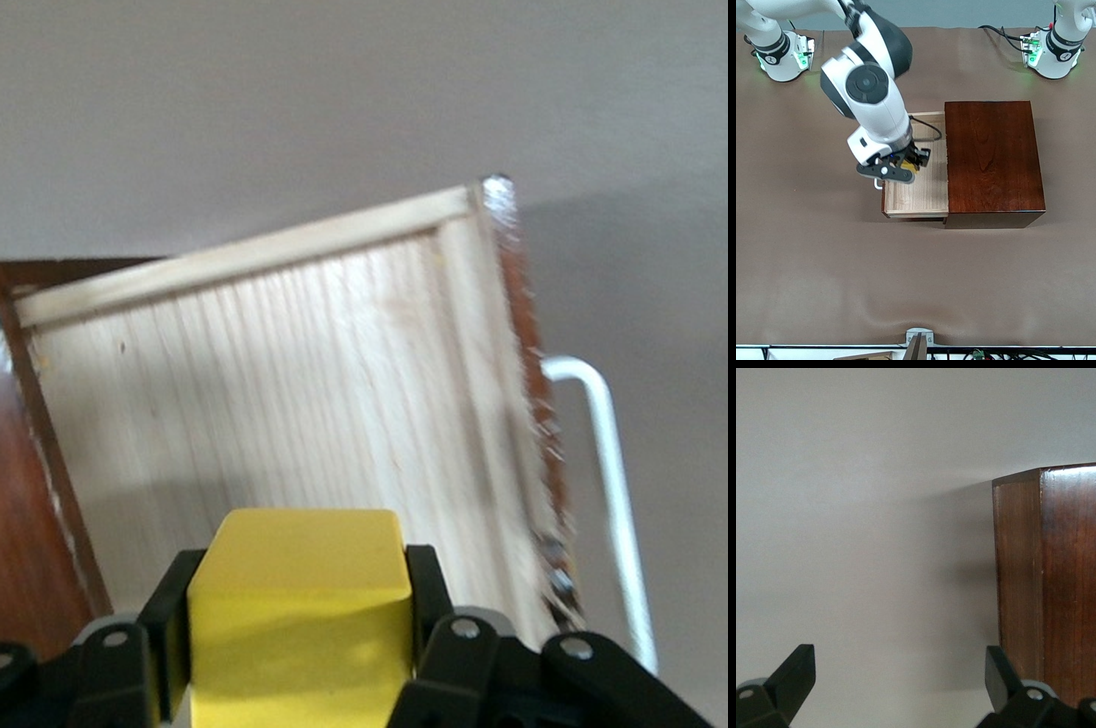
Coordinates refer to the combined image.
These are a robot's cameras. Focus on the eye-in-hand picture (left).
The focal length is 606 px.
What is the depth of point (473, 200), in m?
0.234
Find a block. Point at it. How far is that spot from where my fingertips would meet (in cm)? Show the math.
Where the fingertips would meet: at (305, 576), depth ≈ 16.4 cm
Block: at (294, 597), depth ≈ 12.8 cm
Forward = object depth − fingertip depth = 12.8 − 16.4 = -3.6 cm
Right of the fingertips ≈ 0.0 cm
Down from the fingertips ≈ -0.8 cm
Straight-line distance = √(forward² + right² + down²) = √((-3.6)² + 0.0² + (-0.8)²) = 3.7 cm
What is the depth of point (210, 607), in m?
0.129
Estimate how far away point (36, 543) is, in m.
0.216
